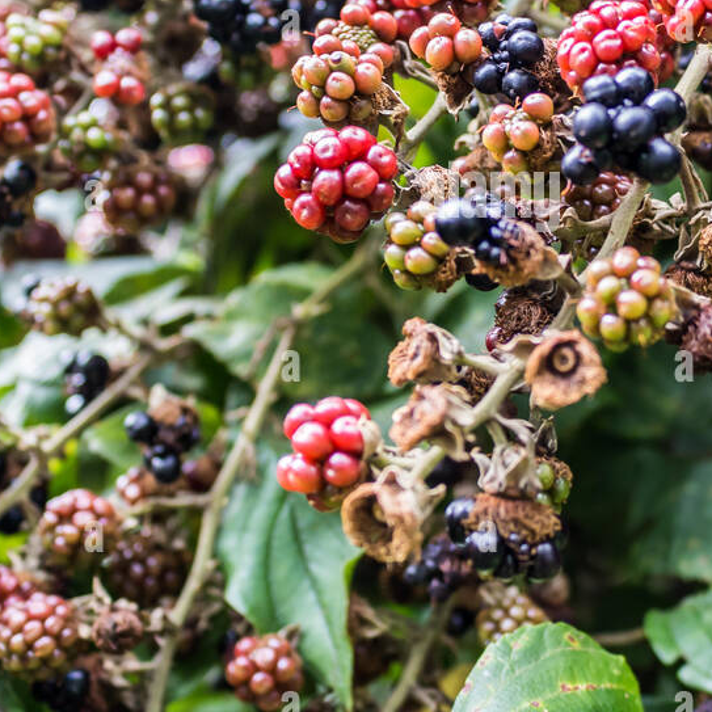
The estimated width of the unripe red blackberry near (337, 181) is 1.5 centimetres.
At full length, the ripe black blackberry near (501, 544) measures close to 1.7 centimetres.
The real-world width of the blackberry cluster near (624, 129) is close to 1.6 centimetres.
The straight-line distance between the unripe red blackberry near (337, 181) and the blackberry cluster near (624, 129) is 3.9 centimetres.
